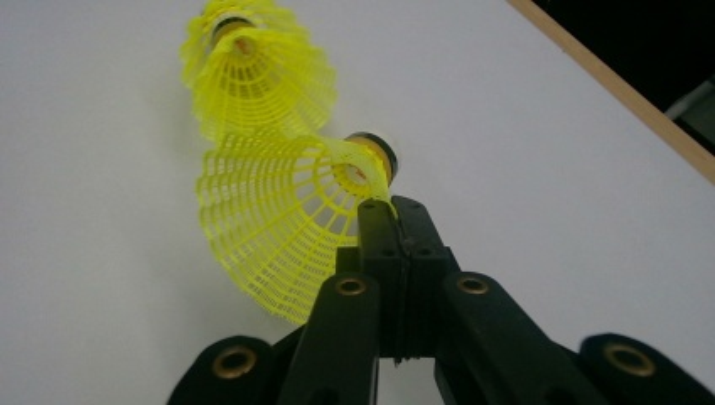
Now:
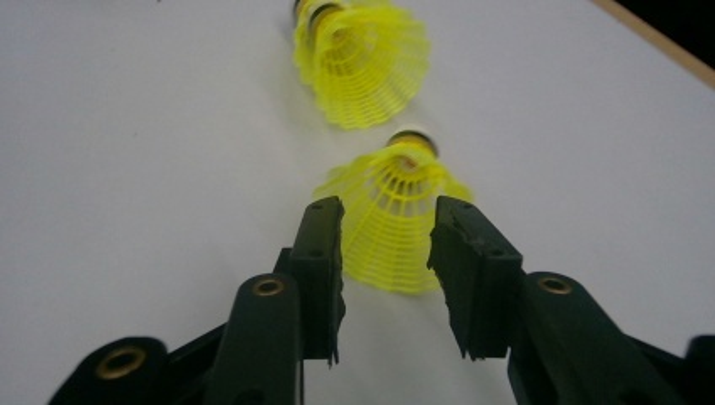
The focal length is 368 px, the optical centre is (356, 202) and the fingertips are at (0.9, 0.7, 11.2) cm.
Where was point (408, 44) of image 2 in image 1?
[315, 70]
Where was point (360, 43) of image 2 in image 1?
[269, 63]
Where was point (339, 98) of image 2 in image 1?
[241, 124]
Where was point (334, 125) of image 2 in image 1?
[229, 154]
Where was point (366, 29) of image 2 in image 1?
[274, 49]
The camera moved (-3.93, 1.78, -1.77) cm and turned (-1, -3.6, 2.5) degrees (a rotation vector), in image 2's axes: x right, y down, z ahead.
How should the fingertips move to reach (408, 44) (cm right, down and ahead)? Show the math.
In image 1: (315, 70)
Lens distortion: small
Without the rotation = (315, 70) rotated by (1, 3.6, -2.5) degrees = (332, 65)
Disparity in x = 332 - 408 = -76 px
Pixels from centre = 332 - 356 = -24 px
Depth = (focal length · move right - pixels from centre · move ahead) / disparity = (368 · (-3.93) - (-24) · (-1.77)) / (-76) = (-1446.24 - 42.48) / (-76) = -1488.72 / (-76) = 19.6 cm
Right of the camera = (x - centre x) · depth / focal length = (408 - 356) · 19.6 / 368 = 2.8 cm
Down from the camera = (y - centre y) · depth / focal length = (44 - 202) · 19.6 / 368 = -8.4 cm
Offset = (right, down, depth) - fingertips = (2.8, -8.4, 19.6) - (0.9, 0.7, 11.2) = (1.9, -9.1, 8.4) cm
If I closed now, would that point be between the fingertips? no
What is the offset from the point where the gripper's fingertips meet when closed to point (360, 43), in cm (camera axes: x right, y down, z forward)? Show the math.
In image 1: (269, 63)
Lens distortion: small
Without the rotation = (269, 63) rotated by (1, 3.6, -2.5) degrees = (287, 61)
Disparity in x = 287 - 360 = -73 px
Pixels from centre = 287 - 356 = -69 px
Depth = (focal length · move right - pixels from centre · move ahead) / disparity = (368 · (-3.93) - (-69) · (-1.77)) / (-73) = (-1446.24 - 122.13) / (-73) = -1568.37 / (-73) = 21.5 cm
Right of the camera = (x - centre x) · depth / focal length = (360 - 356) · 21.5 / 368 = 0.2 cm
Down from the camera = (y - centre y) · depth / focal length = (43 - 202) · 21.5 / 368 = -9.3 cm
Offset = (right, down, depth) - fingertips = (0.2, -9.3, 21.5) - (0.9, 0.7, 11.2) = (-0.7, -10.0, 10.3) cm
If I closed now, would that point be between the fingertips? no
